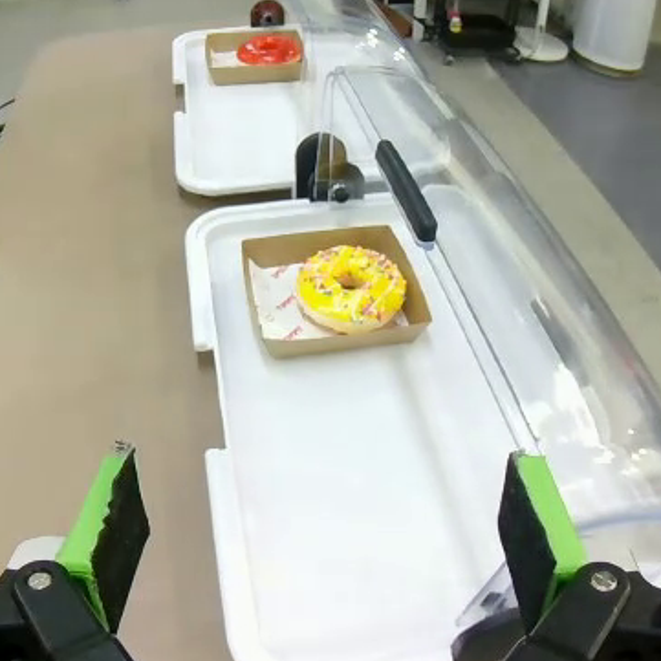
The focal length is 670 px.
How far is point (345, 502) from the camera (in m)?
0.44
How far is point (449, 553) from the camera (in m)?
0.41
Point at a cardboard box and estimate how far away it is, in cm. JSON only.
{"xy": [292, 248], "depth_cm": 61.6}
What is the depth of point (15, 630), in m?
0.09
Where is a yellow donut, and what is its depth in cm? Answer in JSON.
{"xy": [352, 290], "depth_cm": 56.9}
